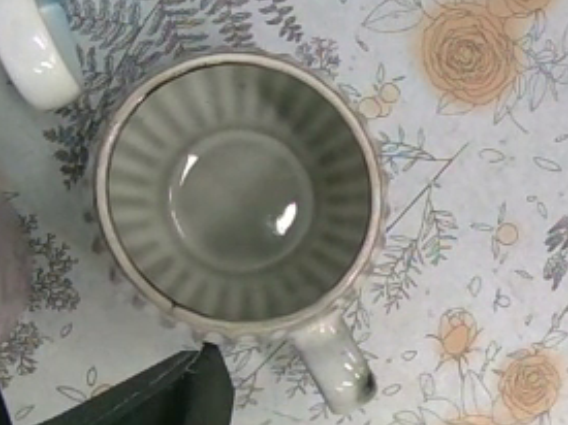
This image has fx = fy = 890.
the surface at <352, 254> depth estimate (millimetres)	289
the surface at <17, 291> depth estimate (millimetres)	313
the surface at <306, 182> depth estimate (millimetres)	357
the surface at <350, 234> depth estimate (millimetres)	301
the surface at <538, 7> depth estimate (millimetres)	370
